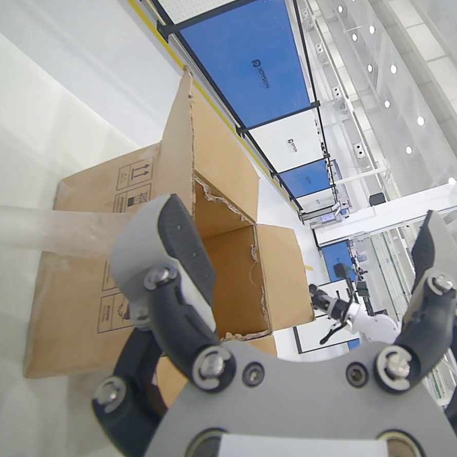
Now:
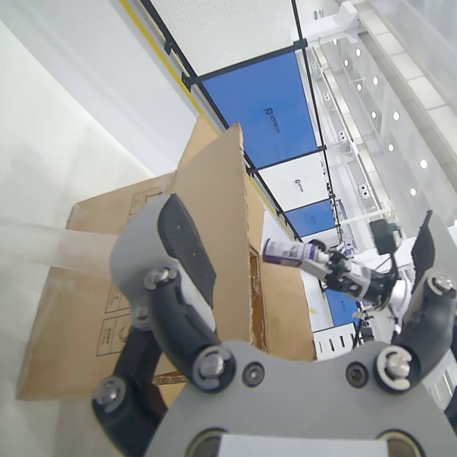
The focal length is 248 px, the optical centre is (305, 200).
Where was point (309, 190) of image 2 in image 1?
[302, 150]
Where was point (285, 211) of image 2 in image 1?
[279, 172]
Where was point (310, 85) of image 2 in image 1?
[301, 35]
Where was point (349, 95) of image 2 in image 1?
[343, 46]
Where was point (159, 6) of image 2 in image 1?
out of view
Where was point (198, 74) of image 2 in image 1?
[175, 21]
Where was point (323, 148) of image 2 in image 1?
[316, 104]
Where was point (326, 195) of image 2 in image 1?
[321, 155]
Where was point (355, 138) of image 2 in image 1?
[350, 94]
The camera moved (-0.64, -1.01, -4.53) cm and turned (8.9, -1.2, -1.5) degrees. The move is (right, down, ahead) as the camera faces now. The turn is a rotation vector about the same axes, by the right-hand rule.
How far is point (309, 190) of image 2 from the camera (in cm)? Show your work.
In image 1: (302, 150)
Lens distortion: small
With the camera's turn undone = (302, 150) rotated by (-8.9, 1.2, 1.5) degrees = (308, 189)
Disparity in x = 308 - 309 = -1 px, too small to triangulate
Estimated depth ~ 386.5 cm
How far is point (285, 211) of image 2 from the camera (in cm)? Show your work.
In image 1: (279, 172)
Lens distortion: small
With the camera's turn undone = (279, 172) rotated by (-8.9, 1.2, 1.5) degrees = (285, 210)
Disparity in y = 210 - 211 = -1 px, too small to triangulate
Estimated depth ~ 419.2 cm
